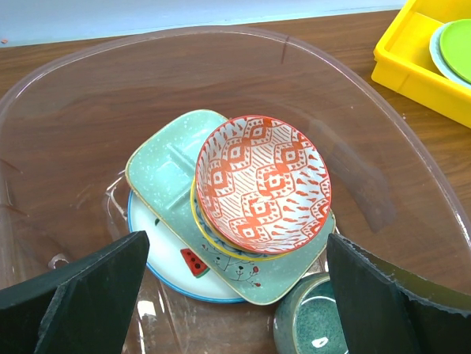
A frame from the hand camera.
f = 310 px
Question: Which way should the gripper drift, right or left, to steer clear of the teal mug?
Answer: Left

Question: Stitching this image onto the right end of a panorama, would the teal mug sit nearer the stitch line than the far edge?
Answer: No

